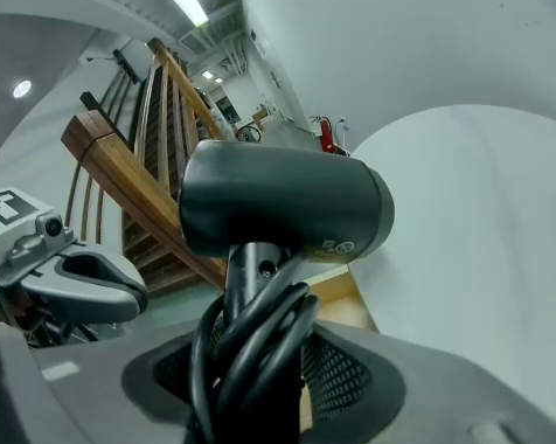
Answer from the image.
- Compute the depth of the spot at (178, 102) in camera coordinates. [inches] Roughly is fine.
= 57
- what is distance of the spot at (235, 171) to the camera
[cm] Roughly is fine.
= 10
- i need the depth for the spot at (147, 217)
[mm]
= 704
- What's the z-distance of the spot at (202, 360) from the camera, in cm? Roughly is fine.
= 6
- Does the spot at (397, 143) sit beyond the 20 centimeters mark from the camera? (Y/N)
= Y
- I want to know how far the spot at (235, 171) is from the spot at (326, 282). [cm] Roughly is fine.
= 27
